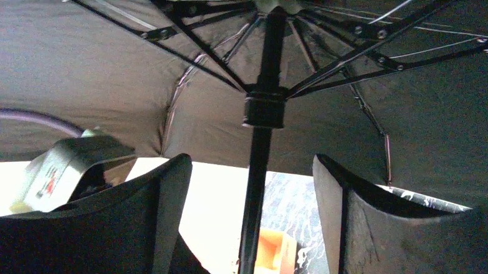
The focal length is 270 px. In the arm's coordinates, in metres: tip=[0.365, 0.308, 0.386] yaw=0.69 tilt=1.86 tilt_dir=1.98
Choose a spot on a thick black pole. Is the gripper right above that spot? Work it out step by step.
Thick black pole: pixel (267, 86)
Where the gripper would land: (250, 159)
Gap right in the image ≈ 0.032 m
Gap up in the image ≈ 0.014 m
Image right, in the arm's axes = (cos(yaw), sin(yaw)) = (cos(0.69), sin(0.69)) = (0.771, 0.637)
Image up, in the arm's axes = (-sin(yaw), cos(yaw)) = (-0.637, 0.771)
Move = gap right * image right + gap up * image up = 0.032 * (0.771, 0.637) + 0.014 * (-0.637, 0.771) = (0.016, 0.031) m
New position = tip + move = (0.365, 0.308) + (0.016, 0.031) = (0.381, 0.339) m
Distance to move = sqrt(0.016^2 + 0.031^2) = 0.035 m
Lined up (within 0.02 m)? 0.035 >= 0.02, so no
